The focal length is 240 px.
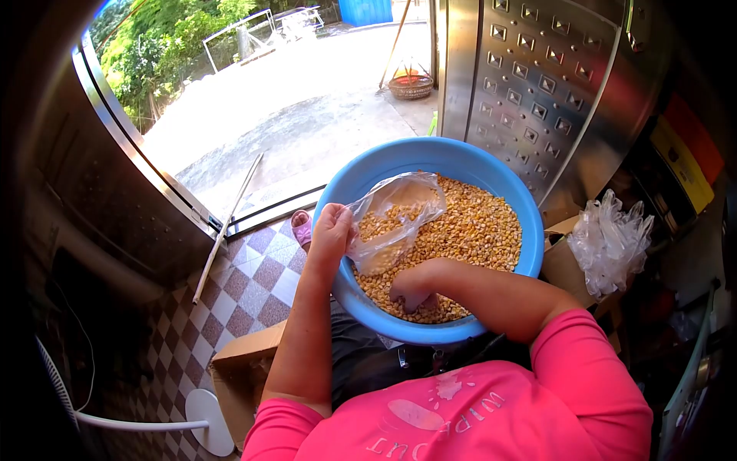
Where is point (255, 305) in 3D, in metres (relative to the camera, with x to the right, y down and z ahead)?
(-0.551, 0.301, 0.892)

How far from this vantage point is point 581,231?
41.8 centimetres

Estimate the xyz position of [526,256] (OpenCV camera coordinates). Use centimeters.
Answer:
(28.4, 3.9, 40.0)

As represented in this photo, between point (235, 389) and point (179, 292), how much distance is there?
0.784 metres

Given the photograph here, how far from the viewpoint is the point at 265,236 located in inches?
42.15

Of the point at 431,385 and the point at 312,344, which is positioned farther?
the point at 312,344

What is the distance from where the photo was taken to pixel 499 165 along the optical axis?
18.70 inches

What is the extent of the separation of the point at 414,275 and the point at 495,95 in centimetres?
64.4

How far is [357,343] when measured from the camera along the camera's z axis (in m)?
0.542

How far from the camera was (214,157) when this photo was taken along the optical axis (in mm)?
1943

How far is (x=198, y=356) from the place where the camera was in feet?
2.448

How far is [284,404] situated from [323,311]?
155 mm

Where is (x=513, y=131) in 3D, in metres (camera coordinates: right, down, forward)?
(0.437, -0.350, 0.637)

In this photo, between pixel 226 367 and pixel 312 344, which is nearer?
pixel 312 344

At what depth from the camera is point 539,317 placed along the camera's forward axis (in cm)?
24.9

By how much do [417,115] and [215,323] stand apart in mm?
1963

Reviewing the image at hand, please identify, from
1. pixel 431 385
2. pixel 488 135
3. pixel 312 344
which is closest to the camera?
pixel 431 385

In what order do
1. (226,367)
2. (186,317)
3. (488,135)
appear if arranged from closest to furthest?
(226,367) → (488,135) → (186,317)

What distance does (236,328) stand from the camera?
840mm

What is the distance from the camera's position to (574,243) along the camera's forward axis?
403 mm

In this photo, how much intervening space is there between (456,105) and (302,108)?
1955 mm

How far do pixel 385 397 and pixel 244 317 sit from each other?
89.5cm

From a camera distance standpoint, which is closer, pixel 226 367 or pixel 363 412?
pixel 363 412
